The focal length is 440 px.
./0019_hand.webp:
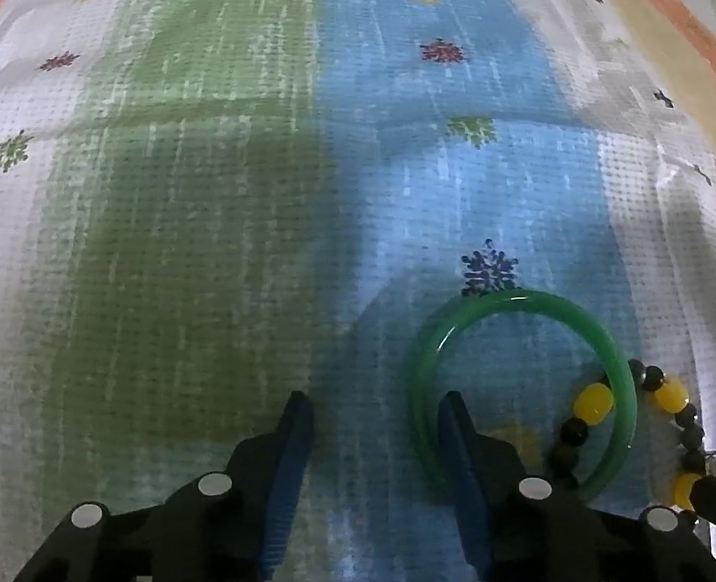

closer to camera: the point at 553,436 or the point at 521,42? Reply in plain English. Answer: The point at 553,436 is closer.
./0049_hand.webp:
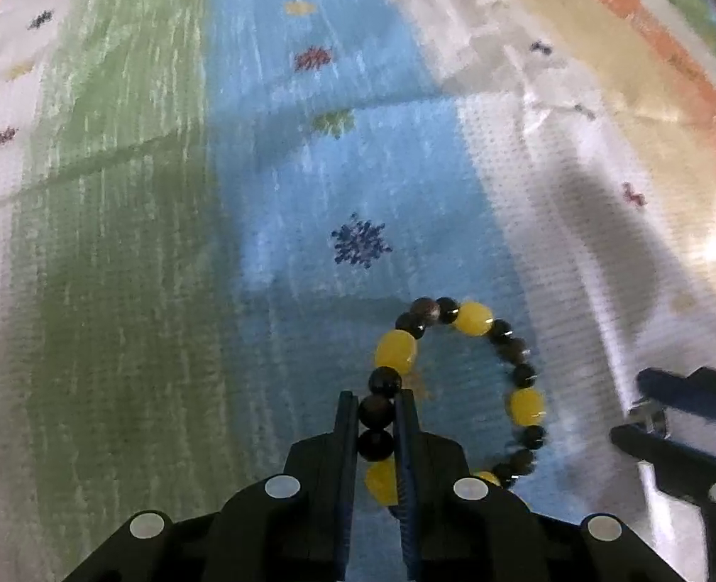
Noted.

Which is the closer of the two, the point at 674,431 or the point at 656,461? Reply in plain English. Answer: That would be the point at 656,461.
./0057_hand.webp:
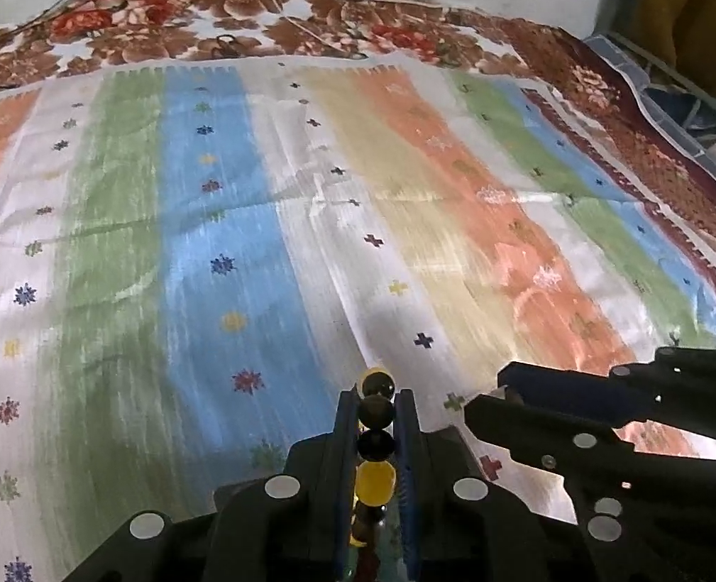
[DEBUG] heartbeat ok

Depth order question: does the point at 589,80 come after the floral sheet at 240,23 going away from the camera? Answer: yes
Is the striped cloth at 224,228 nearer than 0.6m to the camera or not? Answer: yes
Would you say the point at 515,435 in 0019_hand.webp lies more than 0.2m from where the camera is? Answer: no
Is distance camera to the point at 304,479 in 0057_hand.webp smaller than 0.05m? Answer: no
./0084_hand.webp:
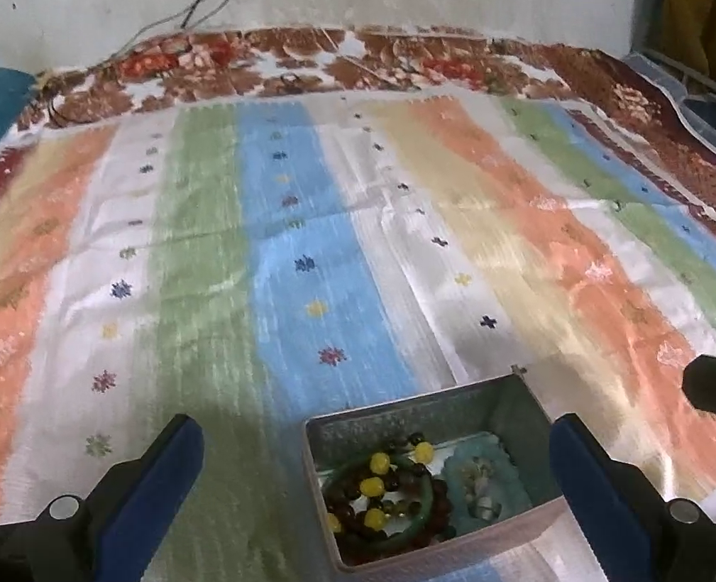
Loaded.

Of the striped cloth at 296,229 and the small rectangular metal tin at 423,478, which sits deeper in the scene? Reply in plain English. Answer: I think the striped cloth.
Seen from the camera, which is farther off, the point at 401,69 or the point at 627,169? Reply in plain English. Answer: The point at 401,69 sits farther back.
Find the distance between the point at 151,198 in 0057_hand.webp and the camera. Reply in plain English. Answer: That's 0.40m.
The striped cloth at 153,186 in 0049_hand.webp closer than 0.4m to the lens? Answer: yes
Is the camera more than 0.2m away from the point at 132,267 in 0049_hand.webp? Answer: no
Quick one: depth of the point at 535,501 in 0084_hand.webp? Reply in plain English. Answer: Around 0.25m.
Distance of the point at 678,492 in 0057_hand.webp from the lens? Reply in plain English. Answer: Looks like 0.08m.
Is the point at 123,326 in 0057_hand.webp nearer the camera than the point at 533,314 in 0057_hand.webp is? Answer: yes
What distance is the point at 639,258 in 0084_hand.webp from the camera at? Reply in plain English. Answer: 0.48m.
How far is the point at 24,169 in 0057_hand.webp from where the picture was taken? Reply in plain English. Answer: It's 0.39m away.
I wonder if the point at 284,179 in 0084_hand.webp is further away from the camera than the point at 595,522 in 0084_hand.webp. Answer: yes
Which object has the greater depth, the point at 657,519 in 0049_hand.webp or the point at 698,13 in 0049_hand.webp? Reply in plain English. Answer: That would be the point at 698,13 in 0049_hand.webp.
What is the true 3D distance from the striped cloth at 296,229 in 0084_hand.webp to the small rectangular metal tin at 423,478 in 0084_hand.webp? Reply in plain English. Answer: I'd say 0.29m.
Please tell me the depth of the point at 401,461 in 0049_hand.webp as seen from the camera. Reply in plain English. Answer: The camera is 0.09m from the point at 401,461 in 0049_hand.webp.
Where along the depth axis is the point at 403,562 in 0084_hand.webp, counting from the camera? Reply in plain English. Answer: Somewhere near 0.17m.
